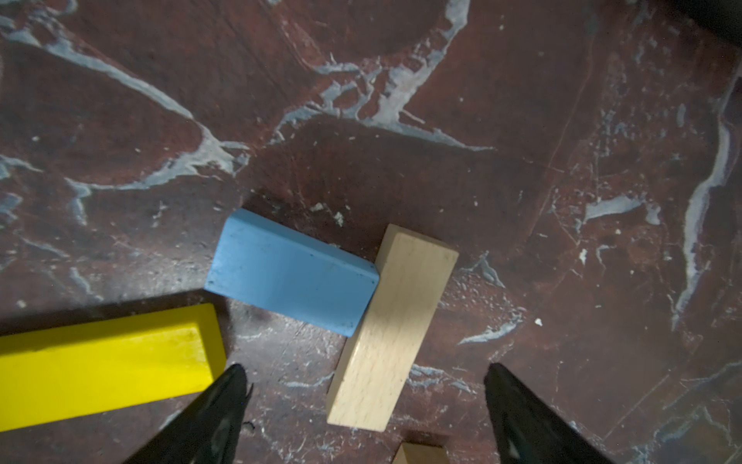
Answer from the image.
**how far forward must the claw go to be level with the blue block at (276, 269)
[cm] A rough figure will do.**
The blue block at (276, 269) is 2 centimeters ahead.

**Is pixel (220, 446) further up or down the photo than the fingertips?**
Pixel (220, 446) is further down in the photo.

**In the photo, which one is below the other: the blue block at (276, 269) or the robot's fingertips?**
The robot's fingertips appear below the blue block at (276, 269) in the photo.

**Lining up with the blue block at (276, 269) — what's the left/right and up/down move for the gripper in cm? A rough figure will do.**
Approximately 3 centimeters to the left and 3 centimeters up.

